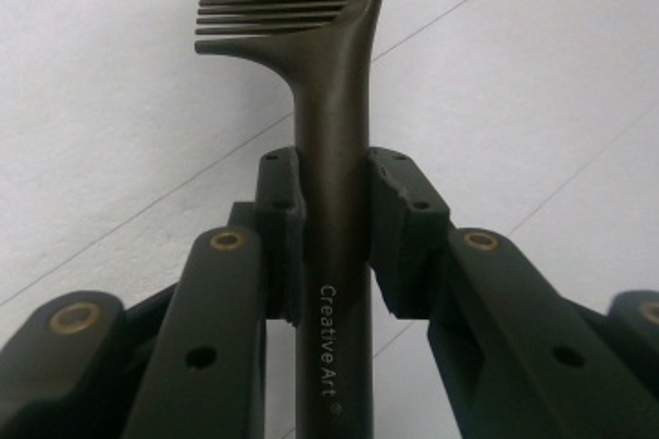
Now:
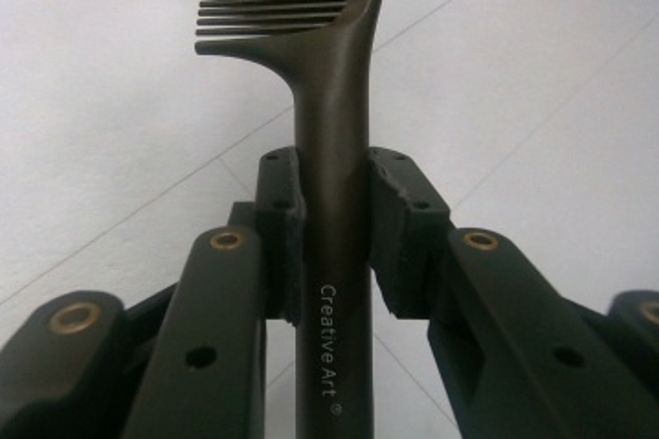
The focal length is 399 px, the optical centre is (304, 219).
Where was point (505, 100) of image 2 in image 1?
[621, 63]
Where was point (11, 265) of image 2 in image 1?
[55, 230]
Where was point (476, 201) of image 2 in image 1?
[580, 183]
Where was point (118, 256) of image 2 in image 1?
[175, 225]
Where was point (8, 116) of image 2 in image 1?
[43, 50]
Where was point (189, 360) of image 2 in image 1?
on the gripper
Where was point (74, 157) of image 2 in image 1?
[122, 104]
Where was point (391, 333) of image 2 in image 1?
hidden
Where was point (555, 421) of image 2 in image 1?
on the gripper
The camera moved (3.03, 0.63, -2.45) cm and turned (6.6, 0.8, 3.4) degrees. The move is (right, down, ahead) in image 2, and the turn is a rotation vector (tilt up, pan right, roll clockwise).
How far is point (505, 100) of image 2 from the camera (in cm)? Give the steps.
Same point in image 1: (621, 63)
Lens distortion: small
Without the rotation = (621, 63) rotated by (-6.6, -0.8, -3.4) degrees = (592, 98)
Disparity in x = 592 - 505 = 87 px
Pixels from centre = 592 - 304 = 288 px
Depth = (focal length * move right - pixels from centre * move ahead) / disparity = (399 * 3.03 - 288 * (-2.45)) / 87 = (1208.97 - (-705.6)) / 87 = 1914.57 / 87 = 22.0 cm
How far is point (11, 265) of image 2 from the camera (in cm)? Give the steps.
Same point in image 1: (55, 230)
Lens distortion: small
Without the rotation = (55, 230) rotated by (-6.6, -0.8, -3.4) degrees = (47, 292)
Disparity in x = 47 - 11 = 36 px
Pixels from centre = 47 - 304 = -257 px
Depth = (focal length * move right - pixels from centre * move ahead) / disparity = (399 * 3.03 - (-257) * (-2.45)) / 36 = (1208.97 - 629.65) / 36 = 579.32 / 36 = 16.1 cm
